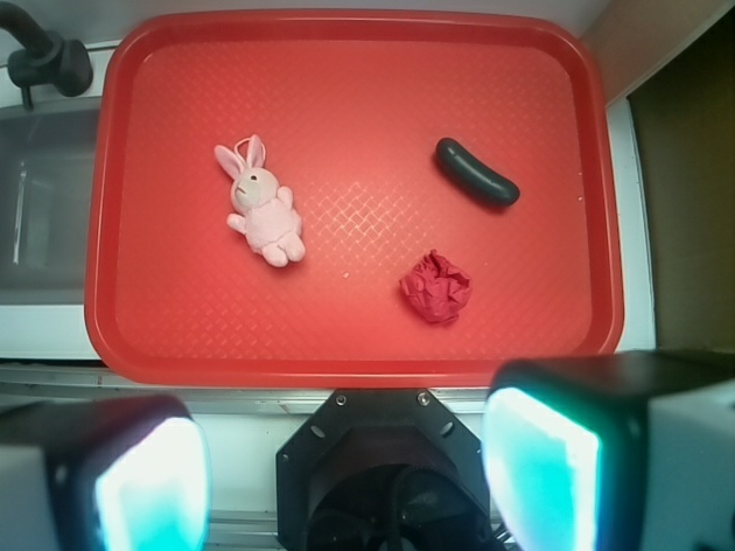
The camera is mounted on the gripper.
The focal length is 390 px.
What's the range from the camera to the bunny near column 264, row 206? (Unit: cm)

27.1

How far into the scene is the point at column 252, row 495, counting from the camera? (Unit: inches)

11.0

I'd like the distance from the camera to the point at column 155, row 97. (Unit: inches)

12.1

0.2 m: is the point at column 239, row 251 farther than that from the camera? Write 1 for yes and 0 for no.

1

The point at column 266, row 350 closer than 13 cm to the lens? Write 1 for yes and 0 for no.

0

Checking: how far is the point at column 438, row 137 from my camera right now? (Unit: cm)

31.6

